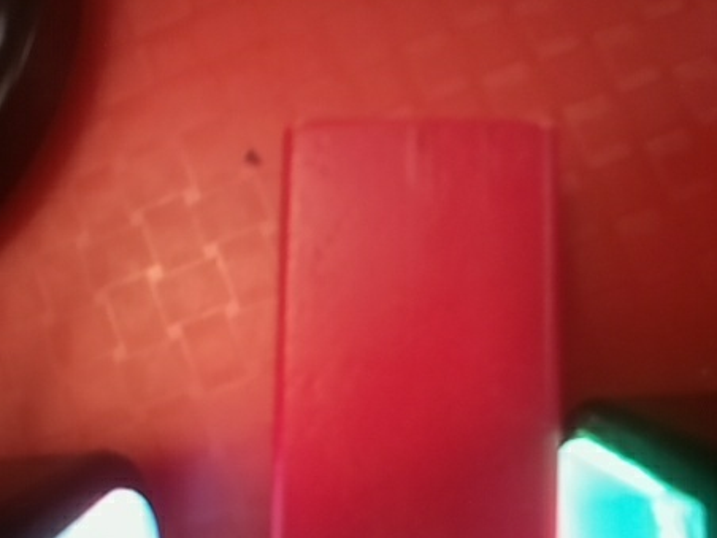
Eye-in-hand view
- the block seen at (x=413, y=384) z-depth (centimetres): 5.5
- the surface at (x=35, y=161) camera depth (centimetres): 7.4
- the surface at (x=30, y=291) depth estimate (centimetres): 7.5
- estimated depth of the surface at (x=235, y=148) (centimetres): 7.5
